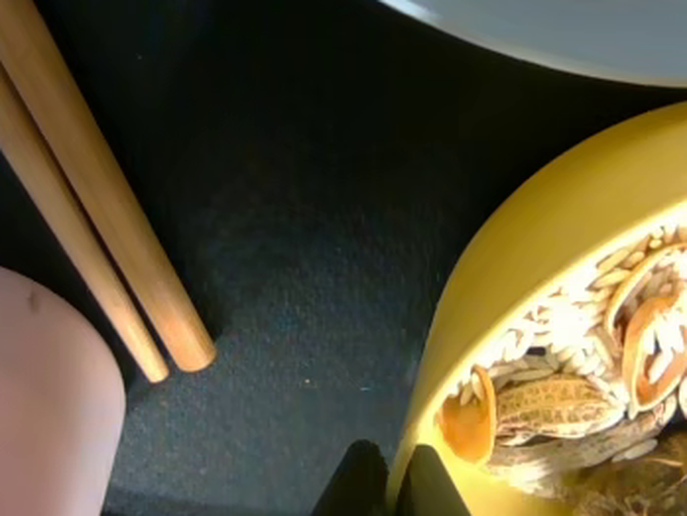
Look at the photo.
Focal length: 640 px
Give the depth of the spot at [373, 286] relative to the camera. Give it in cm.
~12.2cm
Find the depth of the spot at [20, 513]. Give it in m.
~0.094m
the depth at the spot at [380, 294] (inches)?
~4.8in
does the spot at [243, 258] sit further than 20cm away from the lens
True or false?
false
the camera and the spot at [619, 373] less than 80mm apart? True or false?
false
